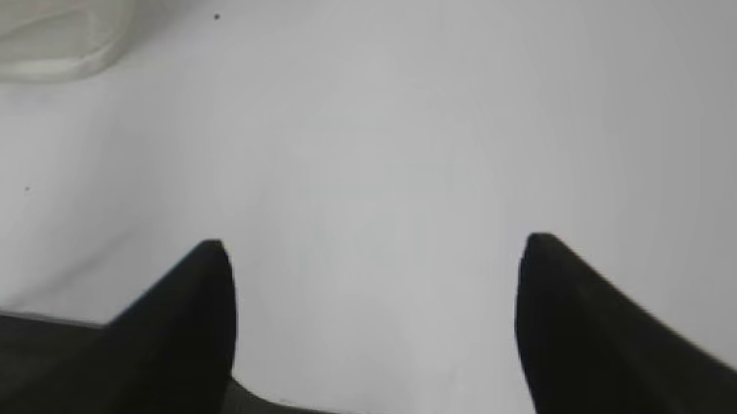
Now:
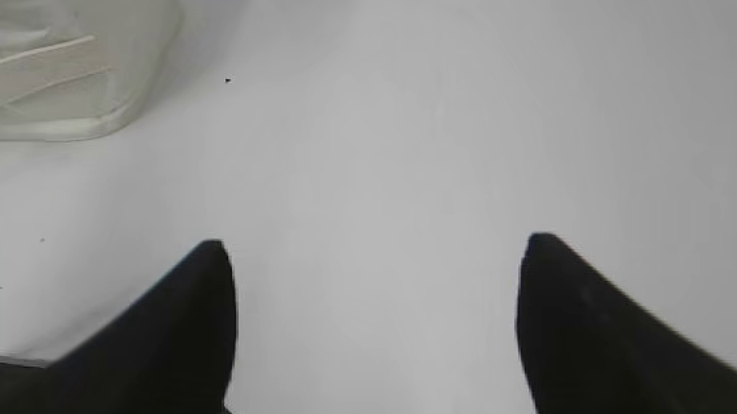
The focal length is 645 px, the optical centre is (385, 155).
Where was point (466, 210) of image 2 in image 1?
[469, 161]
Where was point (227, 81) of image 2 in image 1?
[216, 17]
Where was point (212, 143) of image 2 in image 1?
[202, 85]
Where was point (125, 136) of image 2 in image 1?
[110, 77]
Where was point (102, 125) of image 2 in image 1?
[84, 66]
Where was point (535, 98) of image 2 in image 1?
[547, 40]
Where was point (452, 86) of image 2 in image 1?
[458, 26]
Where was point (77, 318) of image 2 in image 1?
[64, 269]
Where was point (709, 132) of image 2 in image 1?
[732, 79]
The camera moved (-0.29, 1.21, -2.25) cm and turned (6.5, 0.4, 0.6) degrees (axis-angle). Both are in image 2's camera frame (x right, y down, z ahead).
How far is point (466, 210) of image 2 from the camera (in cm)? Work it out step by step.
Same point in image 1: (469, 161)
Lens distortion: small
Corrected for the turn = (469, 161) rotated by (-6.5, -0.4, -0.6) degrees = (465, 234)
Disparity in y = 234 - 210 = 24 px
Pixels from centre = 234 - 155 = 79 px
Depth = (focal length × move down - pixels from centre × move ahead) / disparity = (645 × 1.21 - 79 × (-2.25)) / 24 = (780.45 - (-177.75)) / 24 = 958.2 / 24 = 39.9 cm
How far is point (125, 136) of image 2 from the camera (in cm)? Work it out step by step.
Same point in image 1: (110, 77)
Lens distortion: small
Corrected for the turn = (110, 77) rotated by (-6.5, -0.4, -0.6) degrees = (106, 153)
Disparity in x = 106 - 125 = -19 px
Pixels from centre = 106 - 385 = -279 px
Depth = (focal length × move right - pixels from centre × move ahead) / disparity = (645 × (-0.29) - (-279) × (-2.25)) / (-19) = (-187.05 - 627.75) / (-19) = -814.8 / (-19) = 42.9 cm
